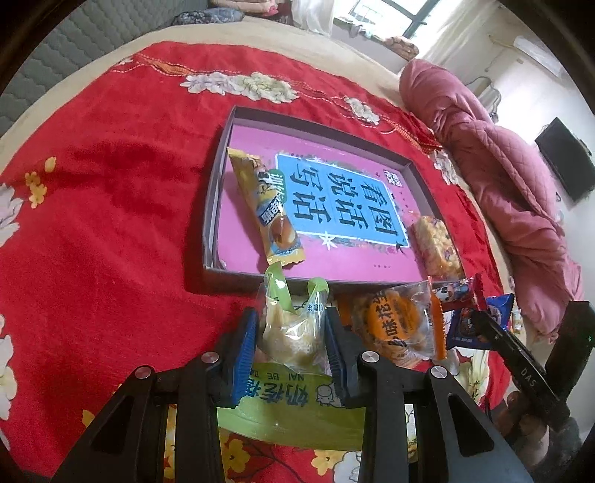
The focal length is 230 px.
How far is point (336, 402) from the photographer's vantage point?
0.09m

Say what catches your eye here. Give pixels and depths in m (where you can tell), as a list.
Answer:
- box (238, 280): 0.148 m
- yellow packet (266, 208): 0.177 m
- green-and-clear snack packet (293, 330)

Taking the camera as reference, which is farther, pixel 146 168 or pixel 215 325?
pixel 146 168

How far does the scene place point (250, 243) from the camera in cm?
18.6

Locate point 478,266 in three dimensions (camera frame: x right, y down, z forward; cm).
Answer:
(36.2, 2.3, 34.0)

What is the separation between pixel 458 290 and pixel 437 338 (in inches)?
2.43

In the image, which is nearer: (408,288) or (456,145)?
(408,288)

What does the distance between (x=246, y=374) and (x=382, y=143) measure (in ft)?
1.43

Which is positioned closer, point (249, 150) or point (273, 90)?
point (249, 150)

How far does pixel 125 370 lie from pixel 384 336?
0.592 ft

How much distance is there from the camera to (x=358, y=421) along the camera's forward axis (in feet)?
0.28

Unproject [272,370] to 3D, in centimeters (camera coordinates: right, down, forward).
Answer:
(-1.0, 5.8, 10.4)

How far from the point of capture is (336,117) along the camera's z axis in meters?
0.35

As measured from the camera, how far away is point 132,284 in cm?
13.0

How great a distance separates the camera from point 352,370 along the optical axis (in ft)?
0.24

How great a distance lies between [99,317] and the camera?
0.11 meters

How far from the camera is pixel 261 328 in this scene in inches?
4.35

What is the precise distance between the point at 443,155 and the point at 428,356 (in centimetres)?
53.6
